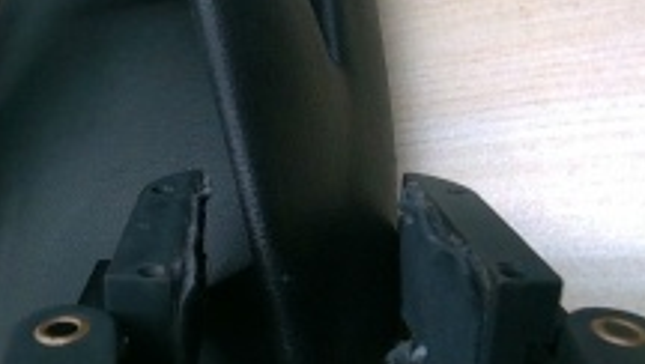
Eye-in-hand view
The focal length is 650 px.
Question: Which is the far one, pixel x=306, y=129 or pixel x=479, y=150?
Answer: Pixel x=479, y=150.

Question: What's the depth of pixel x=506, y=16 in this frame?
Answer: Approximately 5.9 in.

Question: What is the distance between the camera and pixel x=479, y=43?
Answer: Approximately 5.8 in.

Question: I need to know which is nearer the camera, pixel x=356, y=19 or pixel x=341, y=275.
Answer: Pixel x=341, y=275.

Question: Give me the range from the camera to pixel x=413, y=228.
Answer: Approximately 3.5 in.

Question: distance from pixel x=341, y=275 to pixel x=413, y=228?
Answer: Approximately 0.5 in.

